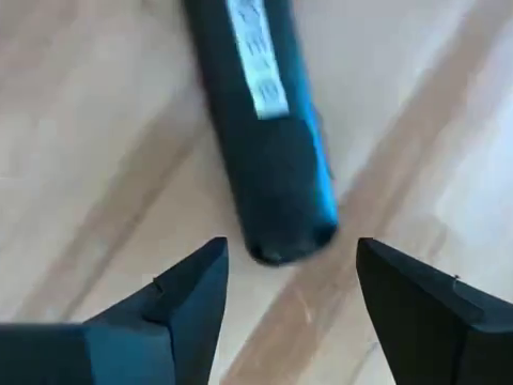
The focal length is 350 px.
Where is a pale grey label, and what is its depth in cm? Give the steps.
Location: (273, 110)
Edges: (241, 61), (273, 53)
Size in pixels = √((273 − 241)² + (61 − 53)²) = 33 px
Real size ≈ 1.2 cm
Depth = focal length × real size / size in pixels = 350 × 1.2 / 33 = 12.7 cm
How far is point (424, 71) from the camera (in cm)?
16.6
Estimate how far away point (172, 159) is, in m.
0.139
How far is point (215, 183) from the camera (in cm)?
14.5
